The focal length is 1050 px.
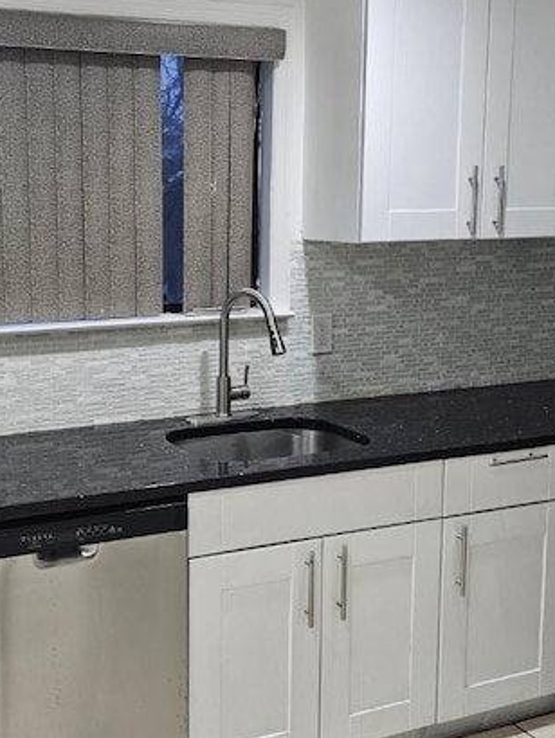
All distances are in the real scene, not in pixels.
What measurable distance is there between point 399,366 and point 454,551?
749mm

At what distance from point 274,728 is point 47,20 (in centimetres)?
193

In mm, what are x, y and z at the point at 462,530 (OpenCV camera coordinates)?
(495, 435, 2883)

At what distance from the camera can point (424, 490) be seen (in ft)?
9.20

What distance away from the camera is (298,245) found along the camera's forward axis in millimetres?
3198

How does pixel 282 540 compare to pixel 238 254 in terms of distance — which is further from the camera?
pixel 238 254

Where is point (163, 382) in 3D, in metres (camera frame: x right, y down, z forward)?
(-0.34, 0.04, 3.03)

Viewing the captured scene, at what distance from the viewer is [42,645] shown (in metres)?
2.29

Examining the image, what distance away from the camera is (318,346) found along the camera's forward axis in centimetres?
328

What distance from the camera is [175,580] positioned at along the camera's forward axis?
8.03 feet

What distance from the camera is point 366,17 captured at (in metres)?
2.84

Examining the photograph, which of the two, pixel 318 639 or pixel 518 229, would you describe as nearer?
pixel 318 639

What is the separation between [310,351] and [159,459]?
0.83 m

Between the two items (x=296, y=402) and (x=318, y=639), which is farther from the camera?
(x=296, y=402)

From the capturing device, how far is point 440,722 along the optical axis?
2.96 meters

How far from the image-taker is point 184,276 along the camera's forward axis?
3086mm

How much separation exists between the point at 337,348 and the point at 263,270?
34cm

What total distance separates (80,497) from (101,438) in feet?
1.76

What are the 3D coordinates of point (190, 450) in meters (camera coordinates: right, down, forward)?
(-0.25, 0.24, 3.00)

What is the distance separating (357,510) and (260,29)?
55.4 inches

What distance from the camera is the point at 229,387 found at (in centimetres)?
306
